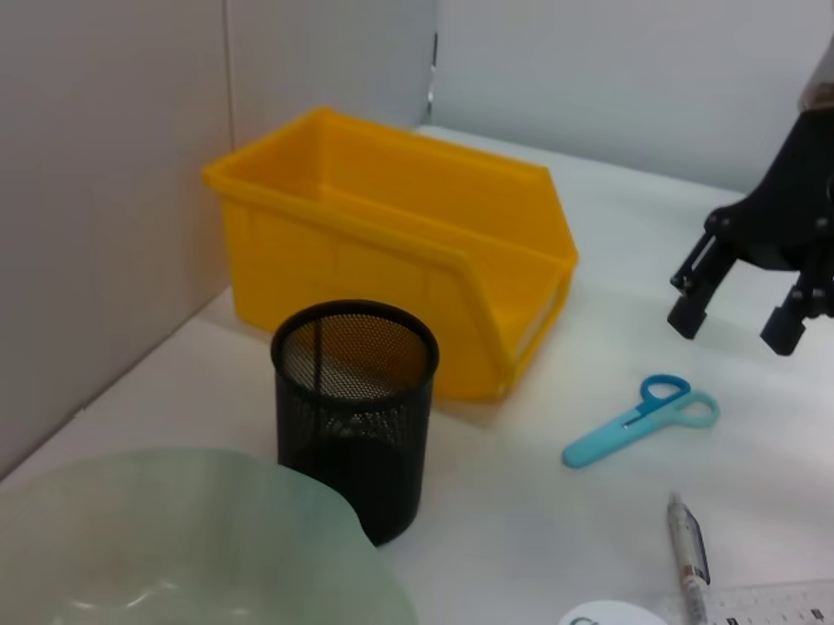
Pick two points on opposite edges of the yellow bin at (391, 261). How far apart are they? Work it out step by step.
Actual size ≈ 24.3 cm
Opposite edges: (221, 211), (565, 303)
Apparent size = sqrt((565 - 221)^2 + (303 - 211)^2) = 356 px
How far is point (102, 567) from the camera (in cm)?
37.4
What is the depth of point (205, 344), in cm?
55.3
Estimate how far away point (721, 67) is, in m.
0.791
